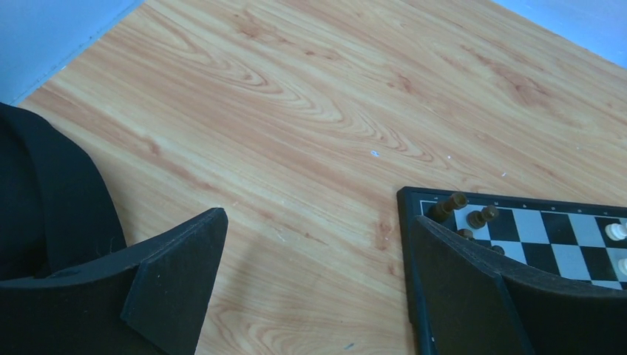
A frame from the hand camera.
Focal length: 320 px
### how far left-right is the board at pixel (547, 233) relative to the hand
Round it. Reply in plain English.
For the board: 8 inches right.

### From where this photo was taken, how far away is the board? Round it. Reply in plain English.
Roughly 12 inches from the viewpoint.

